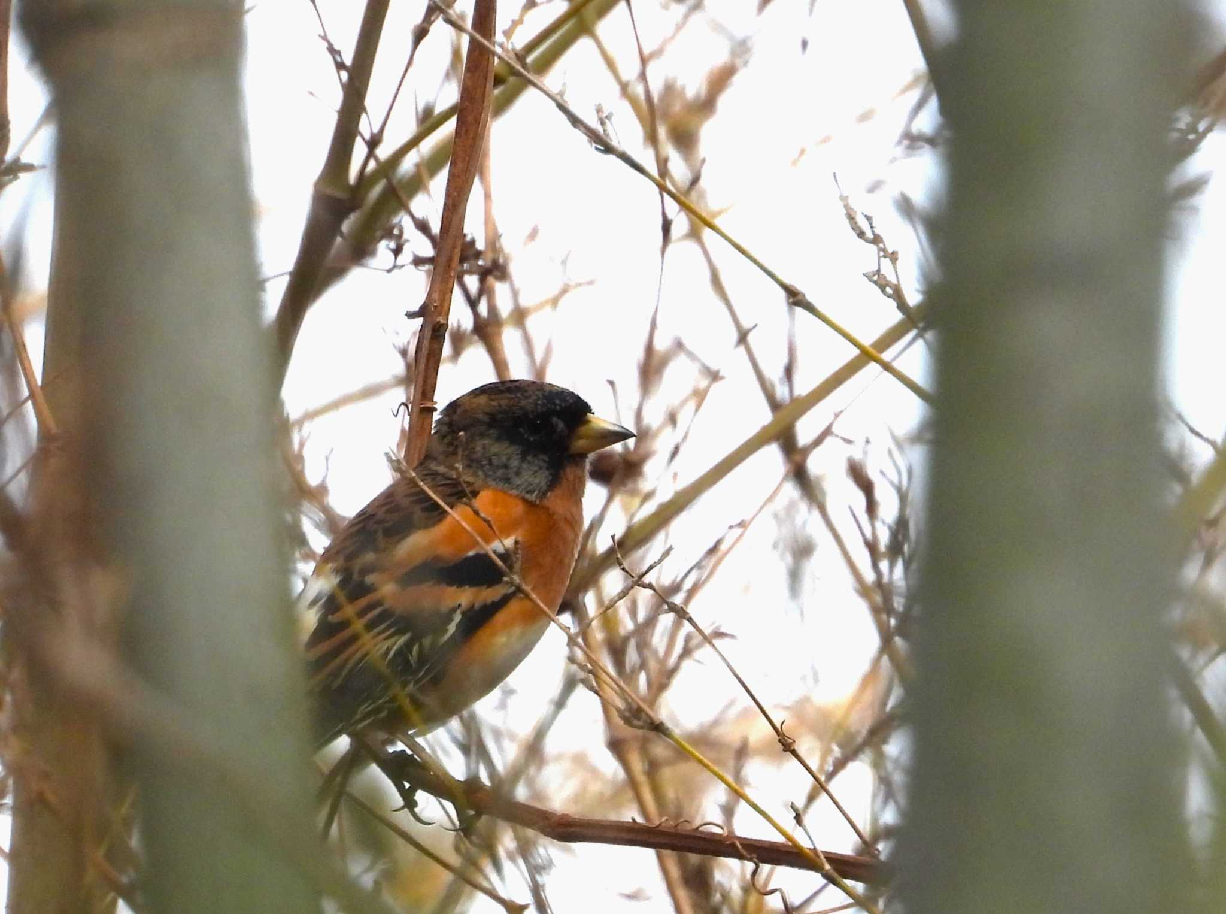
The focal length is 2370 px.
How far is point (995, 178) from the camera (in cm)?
26.6
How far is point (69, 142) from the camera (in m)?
0.26
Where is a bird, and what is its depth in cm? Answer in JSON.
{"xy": [444, 565], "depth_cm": 52.2}
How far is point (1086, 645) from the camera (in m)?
0.26
